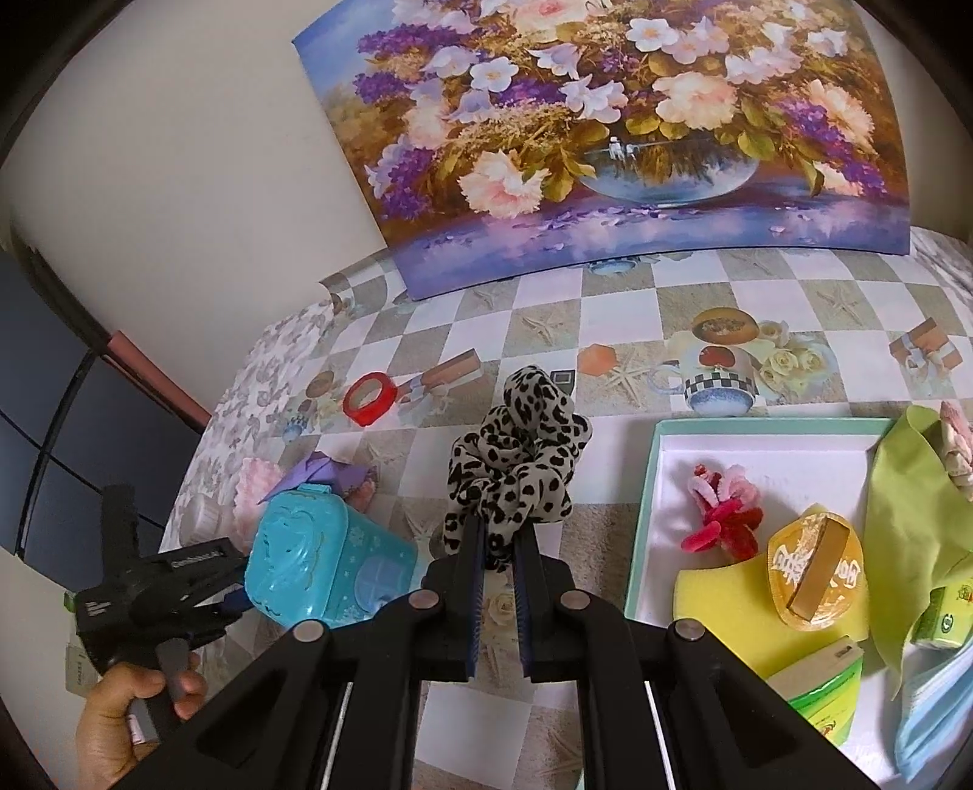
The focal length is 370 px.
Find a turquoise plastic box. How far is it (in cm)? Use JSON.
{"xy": [322, 566], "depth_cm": 16.8}
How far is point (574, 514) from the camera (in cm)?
21.6
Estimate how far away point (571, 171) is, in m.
0.272
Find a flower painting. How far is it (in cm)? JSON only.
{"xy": [609, 120], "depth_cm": 22.7}
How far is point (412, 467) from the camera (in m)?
0.292
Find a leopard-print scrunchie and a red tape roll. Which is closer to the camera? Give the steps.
Leopard-print scrunchie: at (517, 461), depth ~ 13.8 cm
Red tape roll: at (368, 398), depth ~ 34.7 cm
Compare the depths: 13.8 < 34.7
Closer: leopard-print scrunchie
